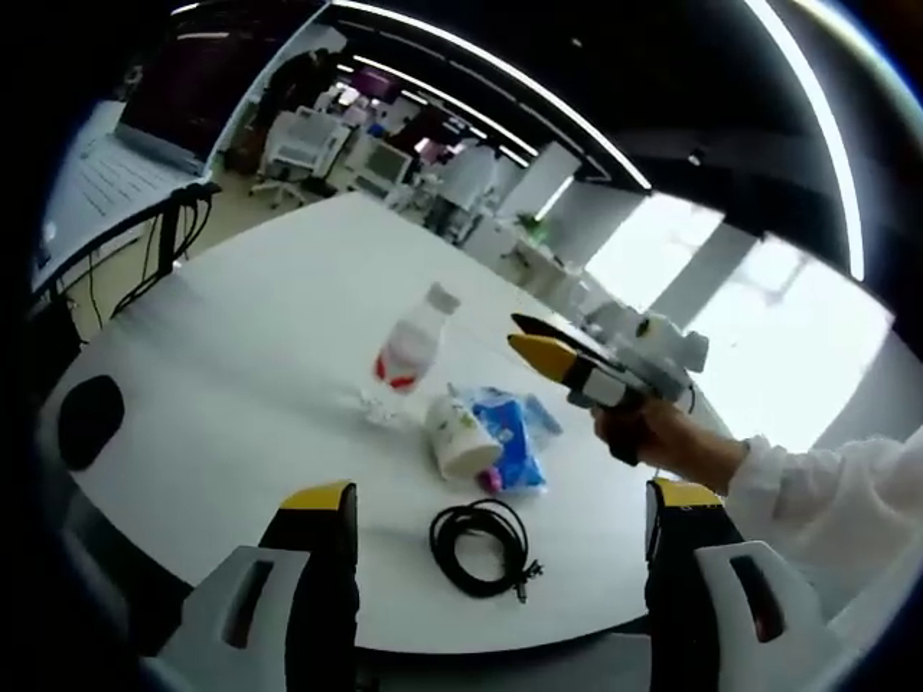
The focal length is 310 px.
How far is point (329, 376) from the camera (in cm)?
32.7
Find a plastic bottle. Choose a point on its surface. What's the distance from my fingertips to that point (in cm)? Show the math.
Where the fingertips would meet: pixel (485, 473), depth: about 12.4 cm
Plastic bottle: pixel (405, 359), depth: about 27.8 cm
Forward = object depth - fingertip depth = 27.8 - 12.4 = 15.4 cm
Right of the fingertips: about -7.7 cm
Down from the fingertips: about -4.7 cm
Straight-line distance = sqrt(forward^2 + right^2 + down^2) = sqrt(15.4^2 + (-7.7)^2 + (-4.7)^2) = 17.8 cm
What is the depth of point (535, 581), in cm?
27.8
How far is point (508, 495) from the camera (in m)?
0.366
